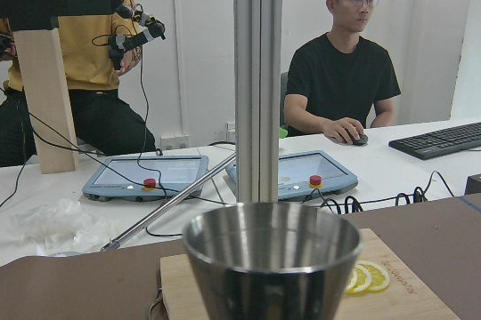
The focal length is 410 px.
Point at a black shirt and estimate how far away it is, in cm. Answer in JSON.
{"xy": [341, 84], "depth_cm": 176.5}
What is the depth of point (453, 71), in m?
2.206
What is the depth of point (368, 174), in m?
1.127
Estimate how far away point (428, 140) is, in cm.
132.4
